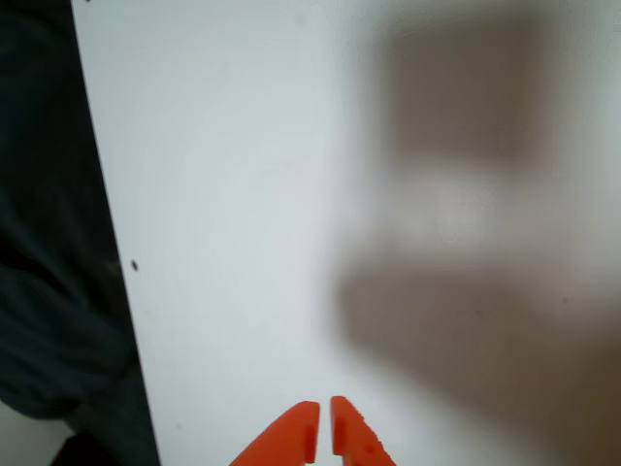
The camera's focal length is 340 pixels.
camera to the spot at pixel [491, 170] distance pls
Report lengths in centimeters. approximately 9.5 centimeters
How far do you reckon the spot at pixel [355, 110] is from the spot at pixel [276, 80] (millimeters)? approximately 33 millimeters
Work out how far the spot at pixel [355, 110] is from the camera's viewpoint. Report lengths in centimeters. approximately 11.0 centimeters
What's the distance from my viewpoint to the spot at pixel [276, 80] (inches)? approximately 4.8 inches
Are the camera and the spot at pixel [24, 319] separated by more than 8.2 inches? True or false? true
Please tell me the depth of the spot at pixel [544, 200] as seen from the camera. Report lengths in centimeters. approximately 9.1 centimeters
